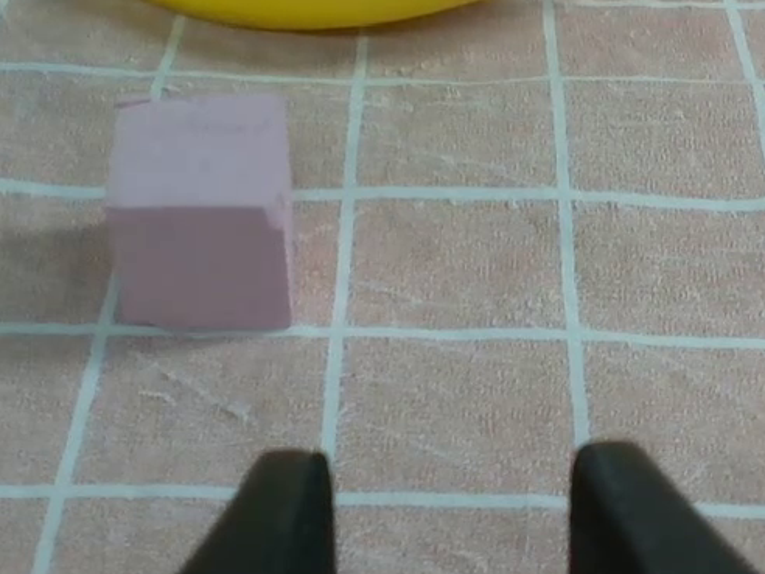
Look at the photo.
the pink cube at column 198, row 187 est. width = 1.4 in
estimated depth of the pink cube at column 198, row 187 = 10.6 in
